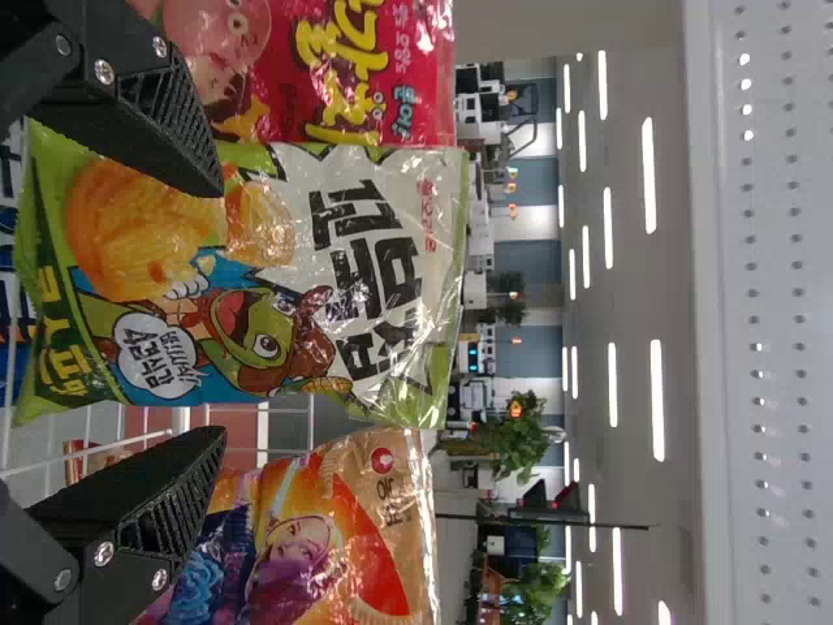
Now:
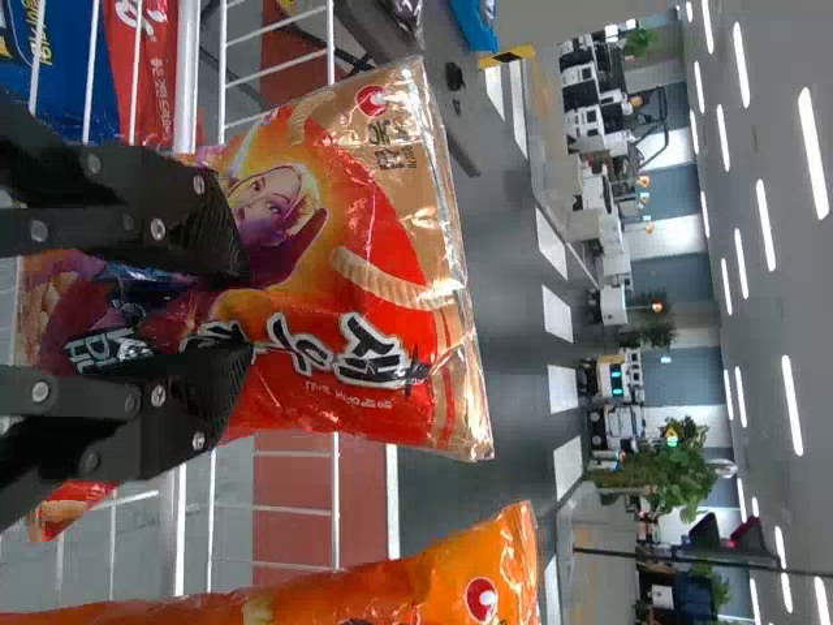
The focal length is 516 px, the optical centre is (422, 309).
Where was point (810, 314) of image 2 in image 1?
[633, 310]
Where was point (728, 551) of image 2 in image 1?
[551, 511]
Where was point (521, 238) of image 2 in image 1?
hidden
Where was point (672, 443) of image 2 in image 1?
[515, 414]
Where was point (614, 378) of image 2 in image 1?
[471, 355]
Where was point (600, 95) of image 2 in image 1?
[480, 83]
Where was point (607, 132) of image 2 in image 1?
[483, 120]
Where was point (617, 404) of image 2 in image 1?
[472, 378]
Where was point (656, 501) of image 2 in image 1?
[498, 466]
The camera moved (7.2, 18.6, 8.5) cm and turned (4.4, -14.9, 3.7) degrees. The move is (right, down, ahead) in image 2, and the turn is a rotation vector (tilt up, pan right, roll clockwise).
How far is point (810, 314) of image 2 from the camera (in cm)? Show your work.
Same point in image 1: (633, 310)
Lens distortion: small
With the camera's turn undone = (633, 310) rotated by (-4.4, 14.9, -3.7) degrees = (814, 333)
Parallax in y = 333 − 314 = 19 px
Pixels from centre = 333 − 309 = 24 px
Depth = (focal length × move down − pixels from centre × move ahead) / parallax = (516 × 18.6 − 24 × 8.5) / 19 = (9597.6 − 204) / 19 = 9393.6 / 19 = 494.4 cm
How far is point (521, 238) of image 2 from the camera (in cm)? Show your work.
Same point in image 1: hidden, so can't triangulate
Depth ≈ 530.5 cm
